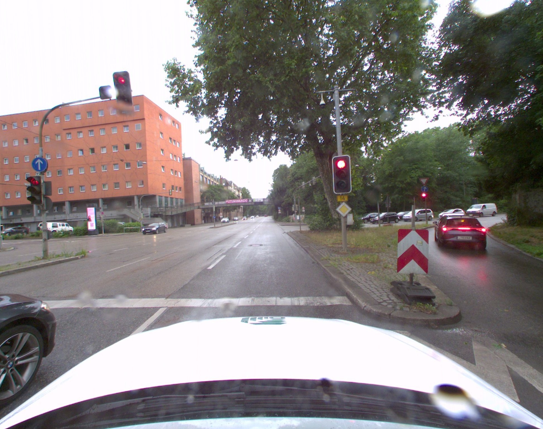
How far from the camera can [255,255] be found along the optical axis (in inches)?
410

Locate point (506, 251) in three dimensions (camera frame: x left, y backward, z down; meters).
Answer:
(-9.30, -11.26, 1.46)

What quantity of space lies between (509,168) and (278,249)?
18996mm

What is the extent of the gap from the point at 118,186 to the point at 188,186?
23.2 meters

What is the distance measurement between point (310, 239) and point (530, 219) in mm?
15939

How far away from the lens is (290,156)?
869 inches

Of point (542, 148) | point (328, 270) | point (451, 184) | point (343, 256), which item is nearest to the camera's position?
point (328, 270)

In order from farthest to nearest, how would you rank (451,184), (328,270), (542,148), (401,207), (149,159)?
1. (451,184)
2. (401,207)
3. (149,159)
4. (542,148)
5. (328,270)

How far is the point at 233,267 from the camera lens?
8277 mm

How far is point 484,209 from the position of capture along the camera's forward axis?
41.9m

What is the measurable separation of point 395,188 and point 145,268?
5986 centimetres

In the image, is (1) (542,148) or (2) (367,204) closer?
(1) (542,148)

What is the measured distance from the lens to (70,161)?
5725 cm

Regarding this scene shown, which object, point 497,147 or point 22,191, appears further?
point 22,191

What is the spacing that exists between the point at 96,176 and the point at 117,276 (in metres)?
60.5

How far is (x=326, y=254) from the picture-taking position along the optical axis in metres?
8.78

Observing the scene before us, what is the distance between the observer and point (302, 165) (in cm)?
5949

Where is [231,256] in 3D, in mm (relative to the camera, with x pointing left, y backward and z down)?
(1601, -10541, 1614)

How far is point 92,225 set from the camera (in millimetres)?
40245

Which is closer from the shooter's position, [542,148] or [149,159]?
[542,148]

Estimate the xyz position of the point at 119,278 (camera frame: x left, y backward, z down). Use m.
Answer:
(3.96, -6.85, 1.64)

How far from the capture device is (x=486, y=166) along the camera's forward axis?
23.1m

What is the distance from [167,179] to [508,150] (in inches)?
2396
